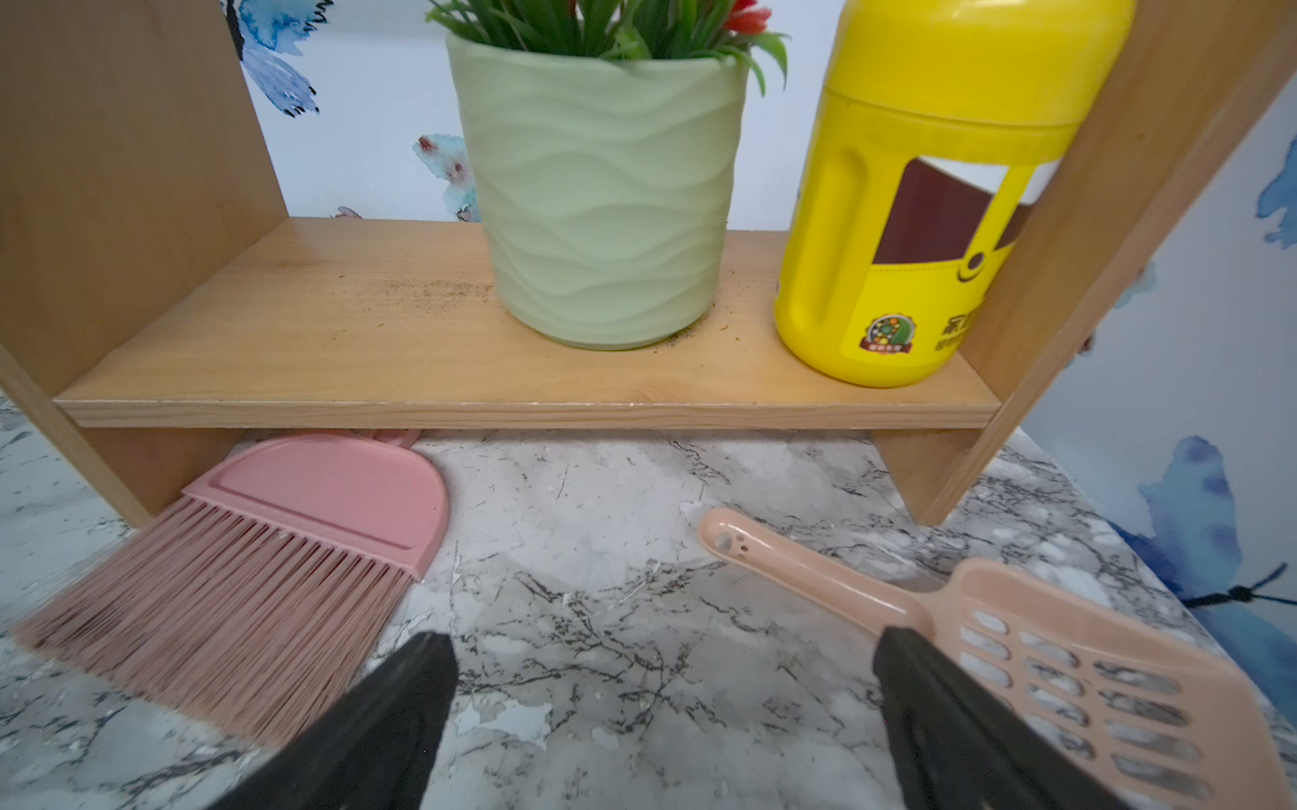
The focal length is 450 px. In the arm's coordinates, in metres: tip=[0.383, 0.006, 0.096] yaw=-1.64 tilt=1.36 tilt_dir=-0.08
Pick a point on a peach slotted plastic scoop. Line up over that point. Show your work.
Peach slotted plastic scoop: at (808, 560)
Spot straight below the gripper: (639, 783)
Offset right in the picture ~ 0.067 m
Offset up in the picture ~ 0.068 m
Picture right, in the arm's axes = (cos(yaw), sin(yaw)) = (cos(-1.64), sin(-1.64)) = (-0.069, -0.998)
Picture up, in the arm's axes = (-sin(yaw), cos(yaw)) = (0.998, -0.069)
Move = offset right * picture right + offset up * picture up = 0.067 * (-0.069, -0.998) + 0.068 * (0.998, -0.069) = (0.063, -0.072) m
Target = tip + move = (0.383, 0.006) + (0.063, -0.072) = (0.446, -0.066) m
Length of the move = sqrt(0.063**2 + (-0.072)**2) = 0.096 m
Already lined up (within 0.02 m)? 0.096 >= 0.02, so no
